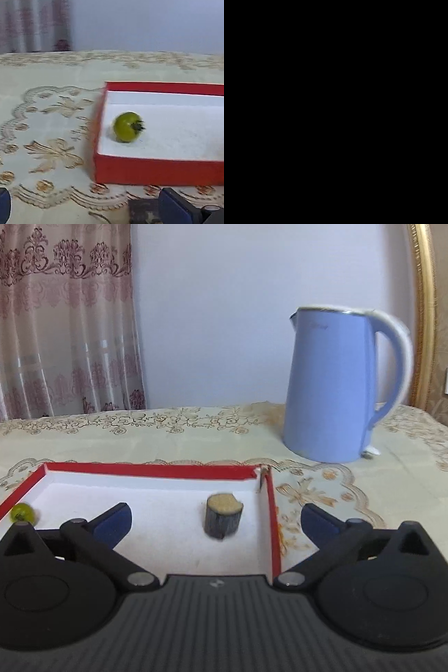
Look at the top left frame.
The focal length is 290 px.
Input: What's the small green fruit at pixel 128,127's width in centimeters?
Output: 3.5 cm
Input: Give an estimate of the distance between the small green fruit at pixel 128,127 and the red box at pixel 204,171. Report lengths in centimeters.
Output: 10.1 cm
Input: Depth-wise, which is further back, the red box at pixel 204,171 or the small green fruit at pixel 128,127?
Output: The small green fruit
